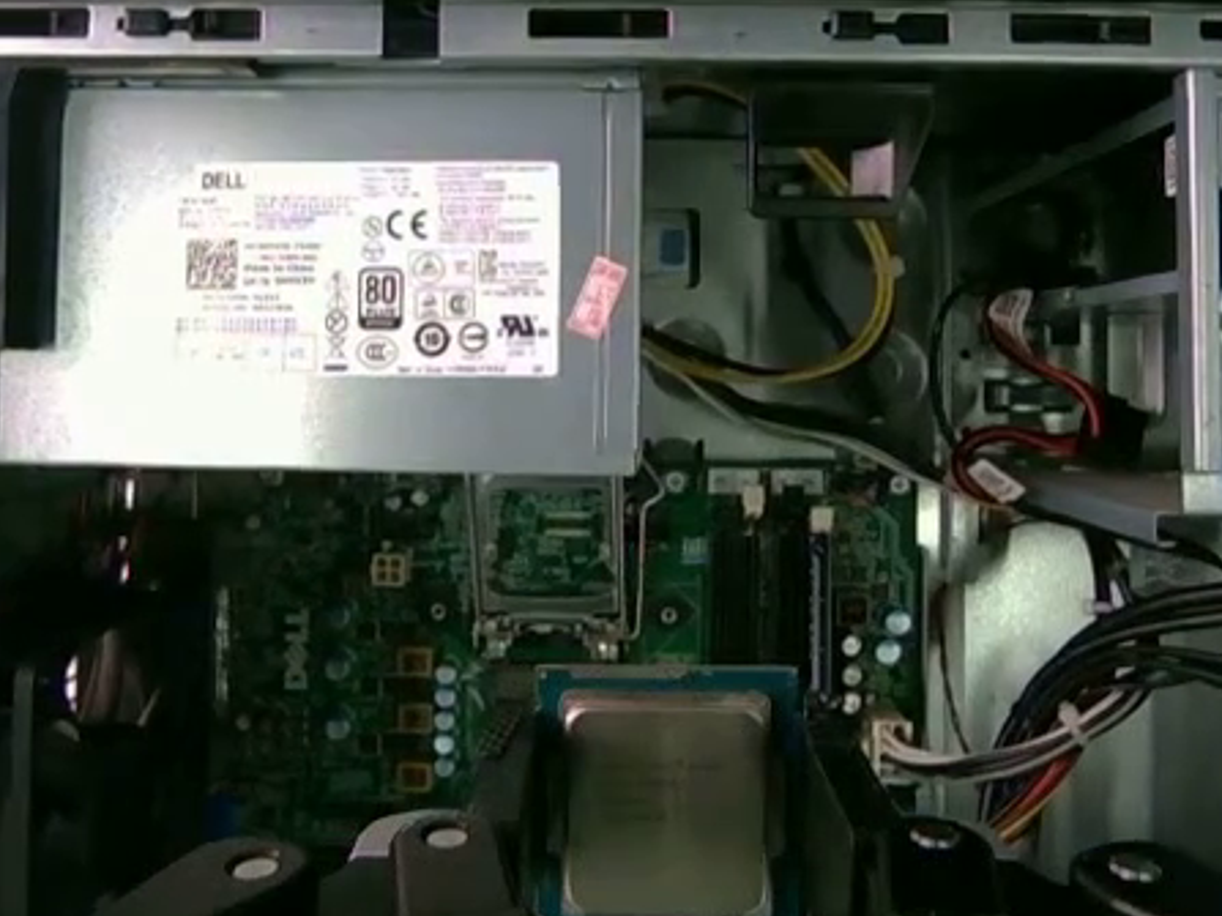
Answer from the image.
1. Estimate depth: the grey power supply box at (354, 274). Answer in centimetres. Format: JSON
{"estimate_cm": 21.4}
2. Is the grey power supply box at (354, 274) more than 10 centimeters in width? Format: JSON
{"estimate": false}
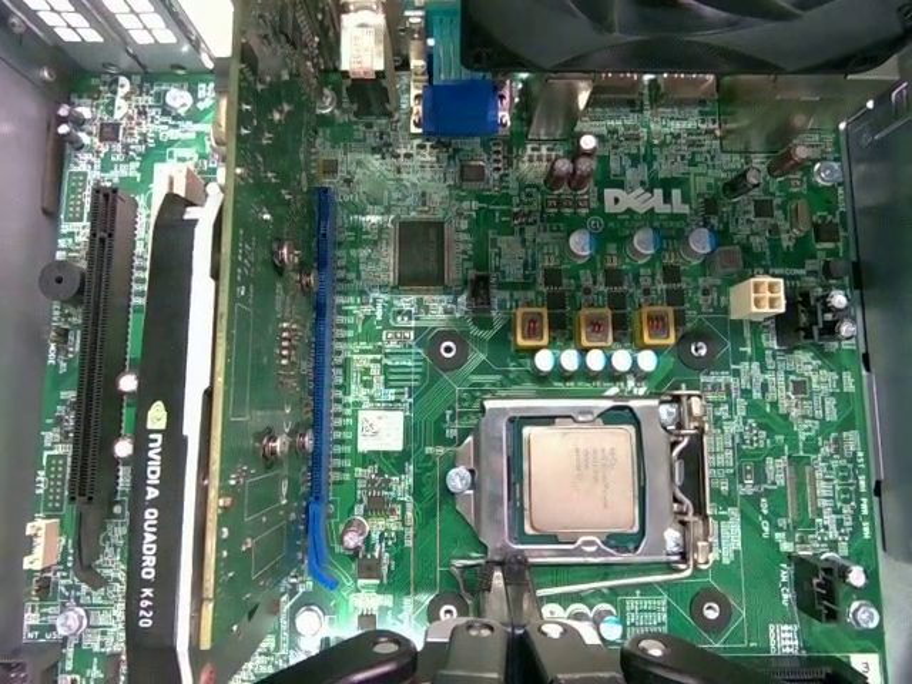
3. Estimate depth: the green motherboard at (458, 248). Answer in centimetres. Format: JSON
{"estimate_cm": 17.2}
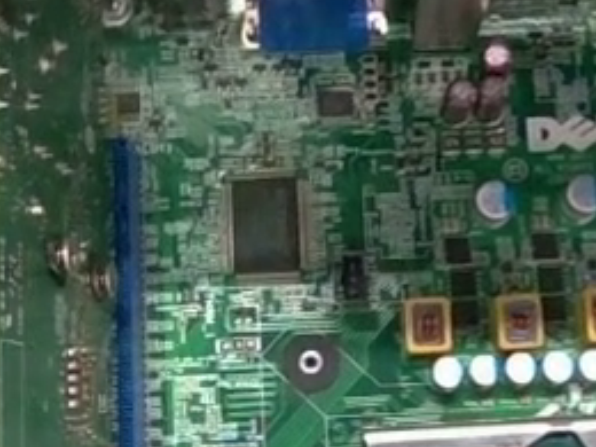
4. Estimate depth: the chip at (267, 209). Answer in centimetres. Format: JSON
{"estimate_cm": 19.0}
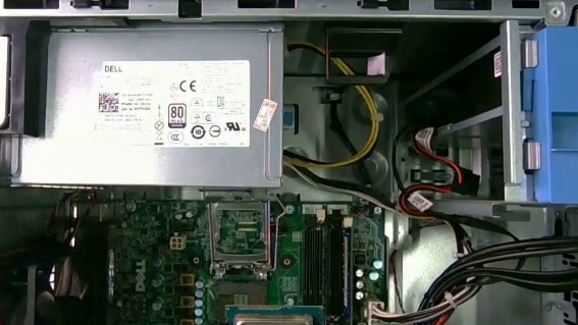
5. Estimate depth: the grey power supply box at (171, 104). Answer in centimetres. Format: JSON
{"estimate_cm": 19.6}
